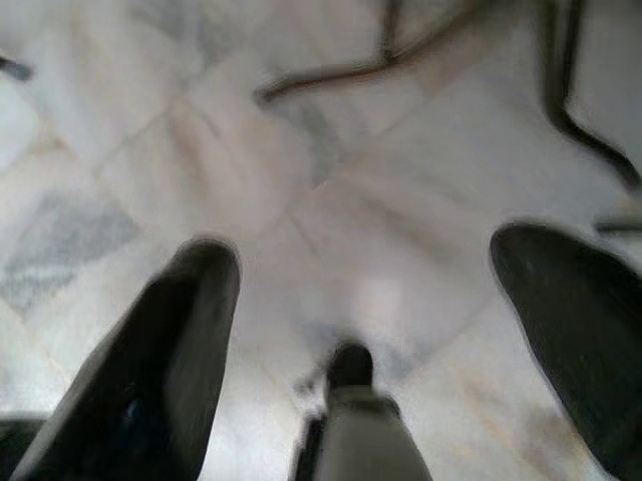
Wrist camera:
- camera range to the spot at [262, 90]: 684 millimeters
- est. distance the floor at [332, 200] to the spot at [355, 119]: 140 millimeters
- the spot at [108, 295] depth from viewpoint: 662 millimeters
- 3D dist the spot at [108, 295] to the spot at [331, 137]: 443 millimeters
